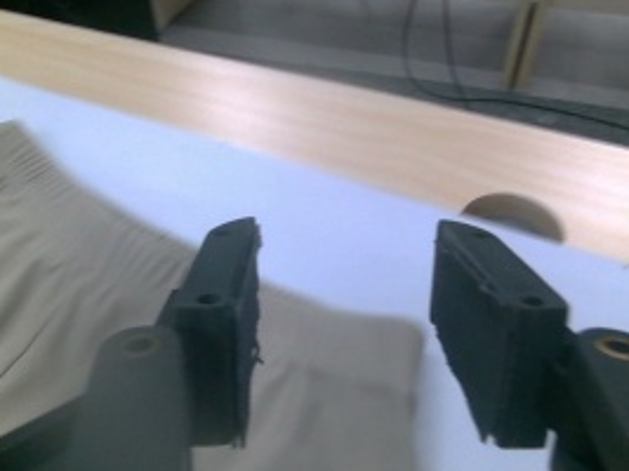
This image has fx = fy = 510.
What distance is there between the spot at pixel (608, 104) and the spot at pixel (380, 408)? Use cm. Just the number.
142.0

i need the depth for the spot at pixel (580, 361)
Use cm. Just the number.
6.6

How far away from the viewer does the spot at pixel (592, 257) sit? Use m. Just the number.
0.217

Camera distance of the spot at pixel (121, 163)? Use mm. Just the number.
274

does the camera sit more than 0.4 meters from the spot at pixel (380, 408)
no

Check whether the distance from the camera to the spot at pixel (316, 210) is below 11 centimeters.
no

